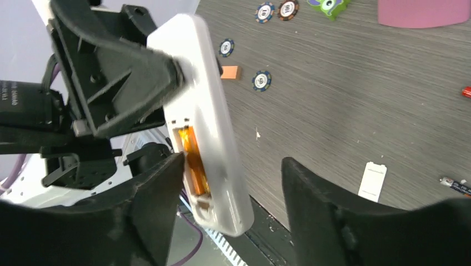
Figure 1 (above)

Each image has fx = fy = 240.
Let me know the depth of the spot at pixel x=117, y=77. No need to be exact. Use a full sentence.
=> In this image, the depth of the spot at pixel x=117, y=77 is roughly 15 cm.
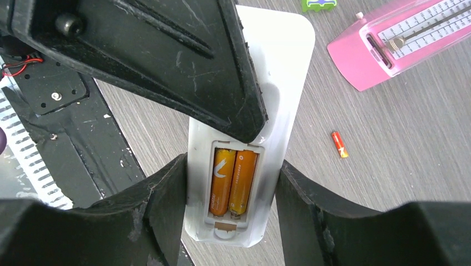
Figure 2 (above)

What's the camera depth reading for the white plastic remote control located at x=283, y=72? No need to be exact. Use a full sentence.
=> Looking through the camera, the white plastic remote control located at x=283, y=72 is about 10 cm away.
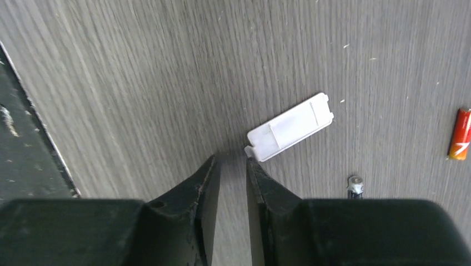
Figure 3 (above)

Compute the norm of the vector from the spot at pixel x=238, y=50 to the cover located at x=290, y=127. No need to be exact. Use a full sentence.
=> Taking depth into account, the spot at pixel x=238, y=50 and the cover located at x=290, y=127 are 6 cm apart.
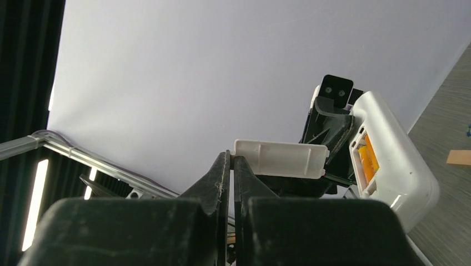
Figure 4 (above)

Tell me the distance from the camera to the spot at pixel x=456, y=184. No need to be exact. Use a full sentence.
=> The estimated depth of the spot at pixel x=456, y=184 from the camera is 39 cm.
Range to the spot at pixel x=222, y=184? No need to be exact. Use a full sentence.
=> The distance from the camera to the spot at pixel x=222, y=184 is 10 cm.
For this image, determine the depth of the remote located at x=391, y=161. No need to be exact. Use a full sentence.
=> The camera sees the remote located at x=391, y=161 at a depth of 13 cm.
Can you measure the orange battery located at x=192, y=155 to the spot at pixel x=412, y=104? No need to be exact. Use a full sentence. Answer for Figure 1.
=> As the crow flies, the orange battery located at x=192, y=155 to the spot at pixel x=412, y=104 is 29 cm.
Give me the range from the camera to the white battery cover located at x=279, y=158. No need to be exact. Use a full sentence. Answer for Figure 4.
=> The range from the camera to the white battery cover located at x=279, y=158 is 14 cm.
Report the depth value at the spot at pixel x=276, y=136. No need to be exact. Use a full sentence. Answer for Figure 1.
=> The depth at the spot at pixel x=276, y=136 is 41 cm.
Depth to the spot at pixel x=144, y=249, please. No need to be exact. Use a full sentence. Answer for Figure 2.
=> The picture puts the spot at pixel x=144, y=249 at a depth of 7 cm.
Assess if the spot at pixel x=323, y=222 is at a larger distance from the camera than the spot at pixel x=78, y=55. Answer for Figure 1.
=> no
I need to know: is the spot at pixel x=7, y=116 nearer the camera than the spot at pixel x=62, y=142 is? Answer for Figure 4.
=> no
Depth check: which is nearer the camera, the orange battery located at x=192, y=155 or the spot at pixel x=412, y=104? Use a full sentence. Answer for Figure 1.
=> In the depth comparison of the orange battery located at x=192, y=155 and the spot at pixel x=412, y=104, the closer one is the orange battery located at x=192, y=155.
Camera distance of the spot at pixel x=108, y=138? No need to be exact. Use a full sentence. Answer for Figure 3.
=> The spot at pixel x=108, y=138 appears at a camera distance of 13 cm.
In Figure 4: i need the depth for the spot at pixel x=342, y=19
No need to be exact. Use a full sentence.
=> The distance between the camera and the spot at pixel x=342, y=19 comes out to 57 cm.
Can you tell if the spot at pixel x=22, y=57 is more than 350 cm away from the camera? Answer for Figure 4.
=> no
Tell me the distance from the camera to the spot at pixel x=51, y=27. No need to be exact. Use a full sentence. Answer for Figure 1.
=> The distance from the camera to the spot at pixel x=51, y=27 is 17 cm.
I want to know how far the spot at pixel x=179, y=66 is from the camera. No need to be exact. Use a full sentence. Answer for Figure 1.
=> The spot at pixel x=179, y=66 is at a depth of 13 cm.
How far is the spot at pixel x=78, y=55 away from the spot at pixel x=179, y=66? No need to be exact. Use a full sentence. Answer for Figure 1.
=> The segment joining the spot at pixel x=78, y=55 and the spot at pixel x=179, y=66 has a length of 8 cm.
